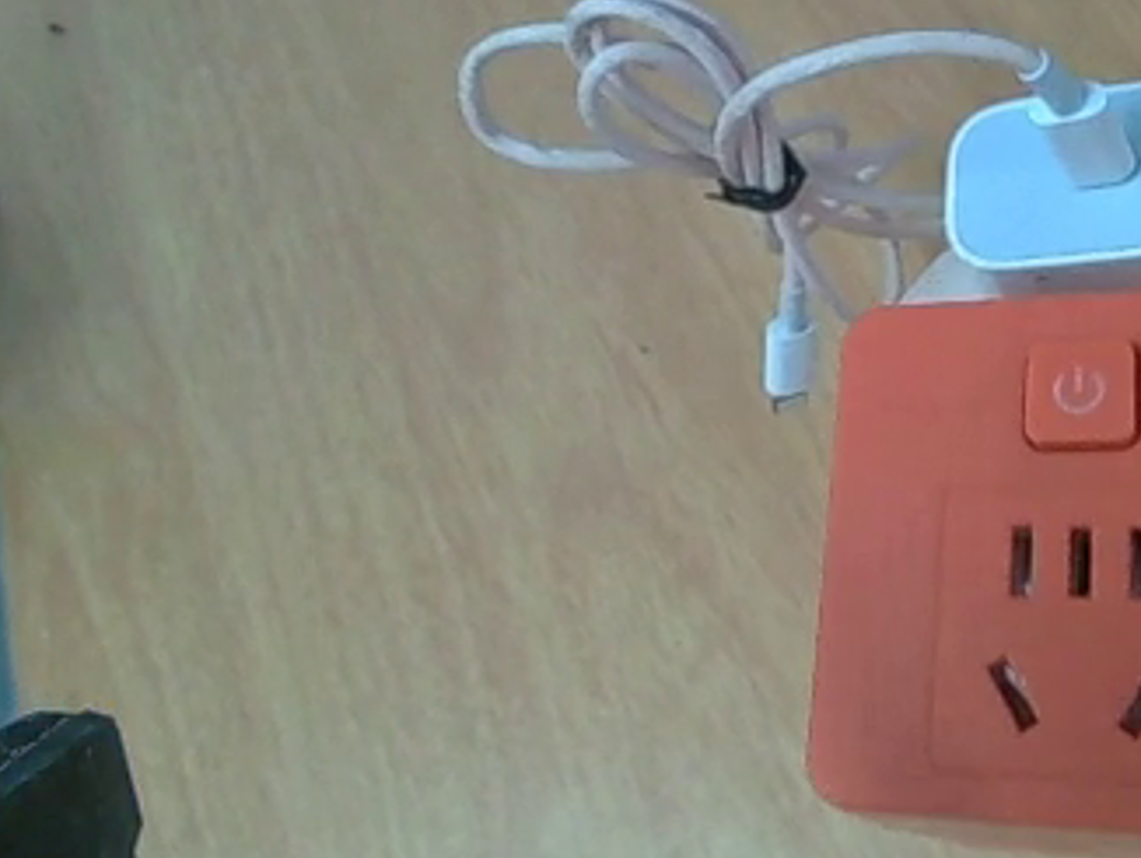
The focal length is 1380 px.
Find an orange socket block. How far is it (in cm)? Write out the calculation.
Position in the image: (1104, 569)
Opposite edges: (1095, 829), (1130, 294)
Size in pixels = √((1130 - 1095)² + (829 - 294)²) = 536 px
Real size ≈ 5.7 cm
Depth = focal length × real size / size in pixels = 1380 × 5.7 / 536 = 14.7 cm
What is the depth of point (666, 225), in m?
0.30
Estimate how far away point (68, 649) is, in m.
0.32
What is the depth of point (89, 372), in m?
0.36
